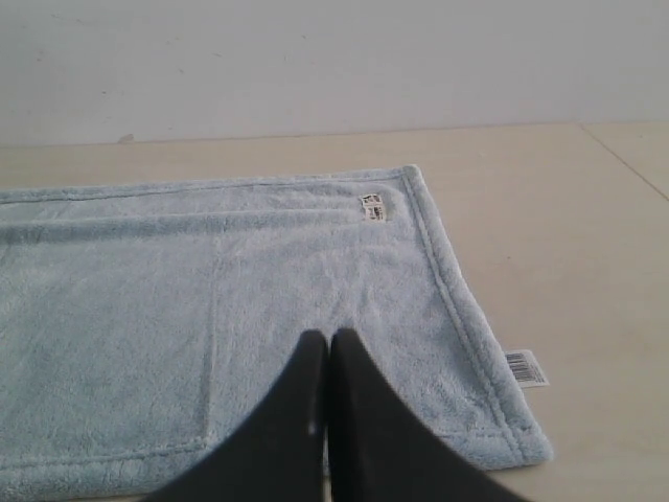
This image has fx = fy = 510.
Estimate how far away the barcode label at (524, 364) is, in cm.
35.3
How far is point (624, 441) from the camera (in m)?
0.297
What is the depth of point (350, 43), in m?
0.620
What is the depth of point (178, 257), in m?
0.451
